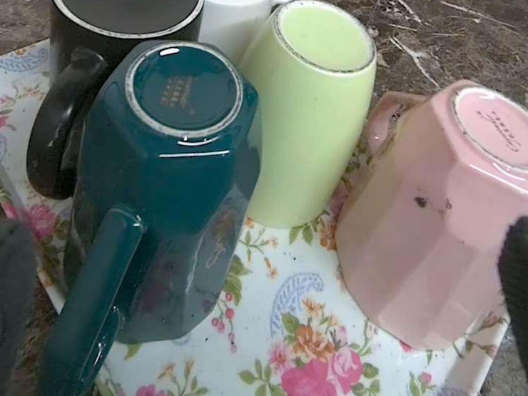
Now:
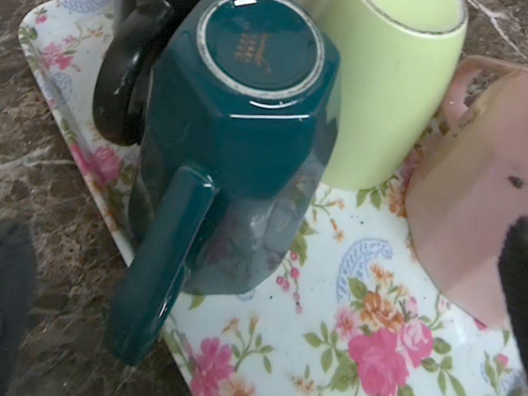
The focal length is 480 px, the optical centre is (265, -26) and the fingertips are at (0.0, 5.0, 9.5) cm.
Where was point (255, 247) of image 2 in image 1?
[187, 289]
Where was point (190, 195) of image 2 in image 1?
[120, 237]
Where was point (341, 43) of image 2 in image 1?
[262, 84]
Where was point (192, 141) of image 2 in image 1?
[121, 185]
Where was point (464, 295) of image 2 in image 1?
[390, 319]
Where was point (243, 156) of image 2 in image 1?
[170, 194]
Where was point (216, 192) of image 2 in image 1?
[144, 230]
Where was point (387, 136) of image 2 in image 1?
[313, 171]
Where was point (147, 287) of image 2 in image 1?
[79, 331]
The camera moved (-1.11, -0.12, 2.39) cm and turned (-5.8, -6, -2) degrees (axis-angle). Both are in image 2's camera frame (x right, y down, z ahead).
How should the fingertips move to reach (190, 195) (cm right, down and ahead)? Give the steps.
In image 1: (120, 237)
Lens distortion: small, but non-square pixels can throw off triangulation
Estimated depth ~ 15.7 cm
Right of the camera ~ -2.5 cm
Down from the camera ~ 6.8 cm
Offset = (right, down, depth) - fingertips = (-2.5, 6.8, 15.7) - (0.0, 5.0, 9.5) = (-2.5, 1.8, 6.2) cm
Between the fingers? no
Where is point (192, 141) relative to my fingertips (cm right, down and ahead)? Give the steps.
In image 1: (121, 185)
Lens distortion: small, but non-square pixels can throw off triangulation
Estimated depth ~ 15.9 cm
Right of the camera ~ -2.4 cm
Down from the camera ~ 5.2 cm
Offset = (right, down, depth) - fingertips = (-2.4, 5.2, 15.9) - (0.0, 5.0, 9.5) = (-2.4, 0.2, 6.4) cm
Between the fingers? no
